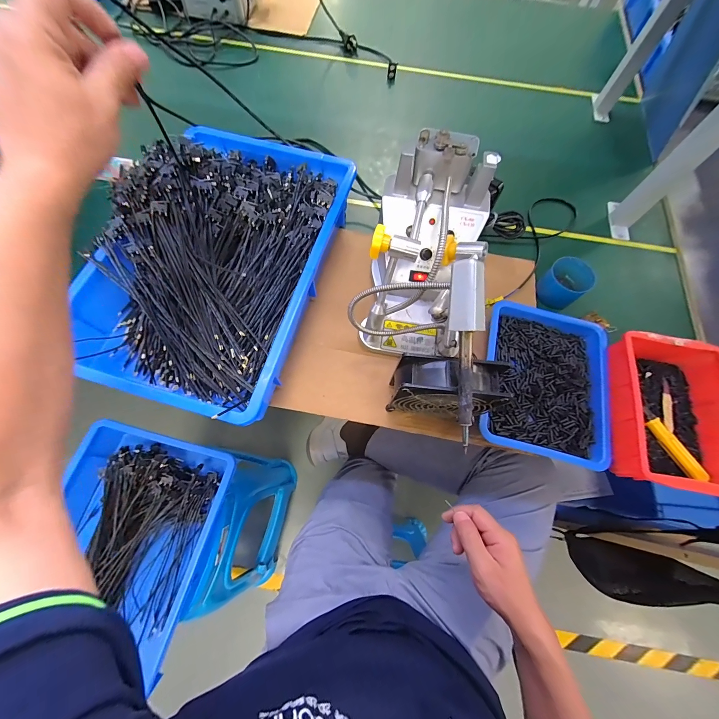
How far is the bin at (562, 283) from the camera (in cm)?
48.2
